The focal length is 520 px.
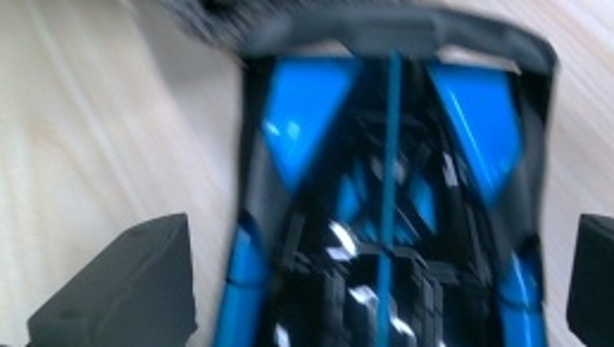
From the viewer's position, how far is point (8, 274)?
5.20 inches

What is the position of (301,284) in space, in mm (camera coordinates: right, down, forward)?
(-1, 22, 100)

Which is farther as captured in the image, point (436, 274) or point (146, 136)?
point (146, 136)

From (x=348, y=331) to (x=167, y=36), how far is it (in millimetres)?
119

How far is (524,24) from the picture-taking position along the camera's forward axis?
158mm

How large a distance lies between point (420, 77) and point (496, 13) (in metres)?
0.084

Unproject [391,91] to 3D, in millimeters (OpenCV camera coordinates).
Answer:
(15, -15, 93)

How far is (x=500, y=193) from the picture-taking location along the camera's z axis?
9.0cm

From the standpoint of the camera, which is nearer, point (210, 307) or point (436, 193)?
point (436, 193)

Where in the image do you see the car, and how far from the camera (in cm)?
(386, 319), 8.0 cm

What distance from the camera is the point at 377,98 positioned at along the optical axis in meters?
0.093

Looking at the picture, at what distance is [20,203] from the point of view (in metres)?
0.142

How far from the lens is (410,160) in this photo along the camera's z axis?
90 mm

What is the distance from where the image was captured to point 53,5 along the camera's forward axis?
17.6 centimetres

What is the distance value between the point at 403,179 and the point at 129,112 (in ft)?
0.311

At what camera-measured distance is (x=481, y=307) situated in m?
0.081

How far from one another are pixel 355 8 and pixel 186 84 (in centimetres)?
7.0

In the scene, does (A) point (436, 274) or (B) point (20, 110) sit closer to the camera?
(A) point (436, 274)
